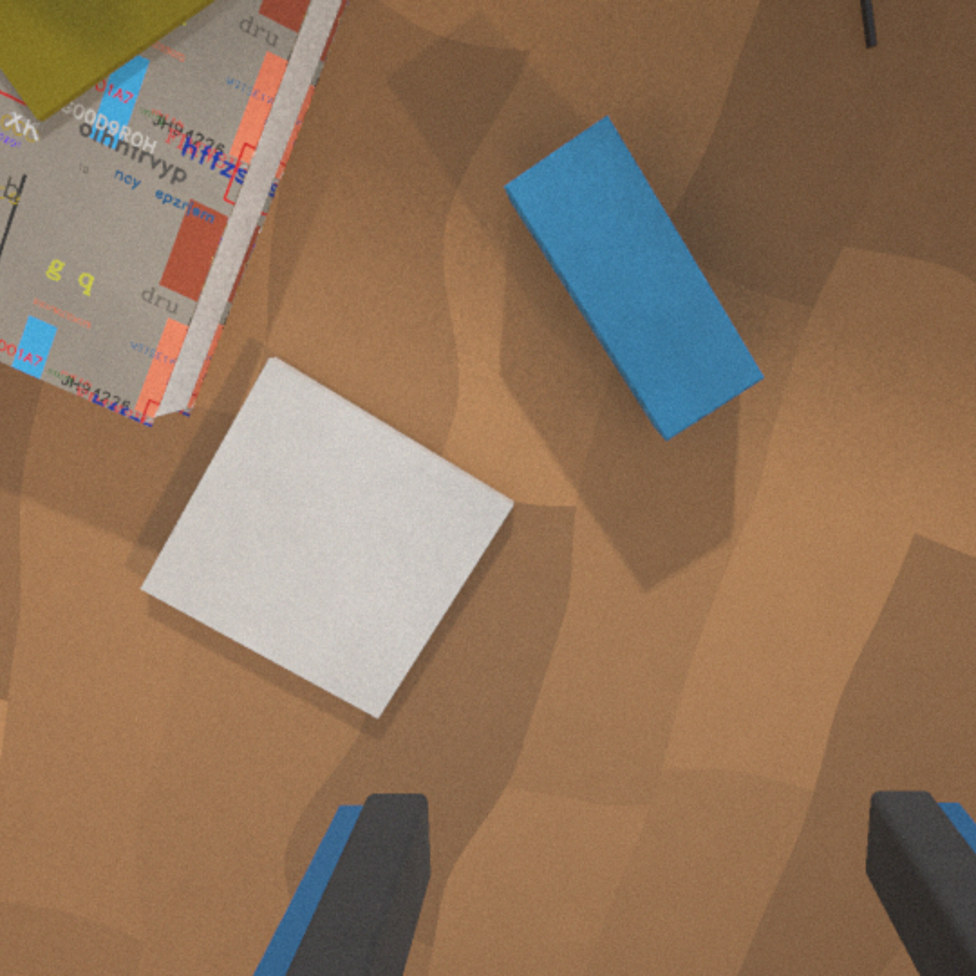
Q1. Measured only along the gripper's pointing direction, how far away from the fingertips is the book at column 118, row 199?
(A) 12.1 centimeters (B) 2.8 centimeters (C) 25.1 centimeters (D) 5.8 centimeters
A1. (A) 12.1 centimeters

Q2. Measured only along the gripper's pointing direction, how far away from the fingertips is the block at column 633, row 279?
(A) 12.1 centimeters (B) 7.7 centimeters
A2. (A) 12.1 centimeters

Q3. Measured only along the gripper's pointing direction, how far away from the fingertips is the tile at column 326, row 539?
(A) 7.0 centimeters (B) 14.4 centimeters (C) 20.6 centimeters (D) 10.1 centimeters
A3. (B) 14.4 centimeters

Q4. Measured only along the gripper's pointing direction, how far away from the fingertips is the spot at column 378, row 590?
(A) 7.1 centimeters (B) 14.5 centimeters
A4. (B) 14.5 centimeters

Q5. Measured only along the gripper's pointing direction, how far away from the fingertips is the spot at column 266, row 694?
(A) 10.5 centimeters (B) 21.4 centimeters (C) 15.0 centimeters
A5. (C) 15.0 centimeters

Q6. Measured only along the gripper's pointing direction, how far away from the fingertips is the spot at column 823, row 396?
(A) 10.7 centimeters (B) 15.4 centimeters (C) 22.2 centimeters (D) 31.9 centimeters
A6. (B) 15.4 centimeters

